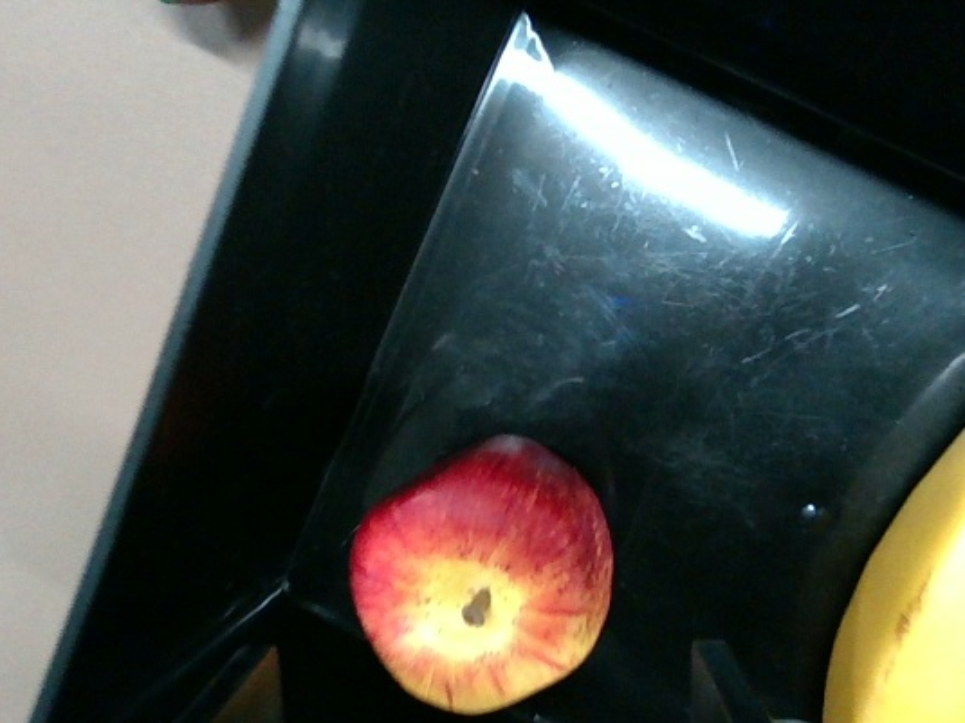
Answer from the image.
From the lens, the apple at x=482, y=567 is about 169 mm away.
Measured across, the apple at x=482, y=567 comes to 69 mm.
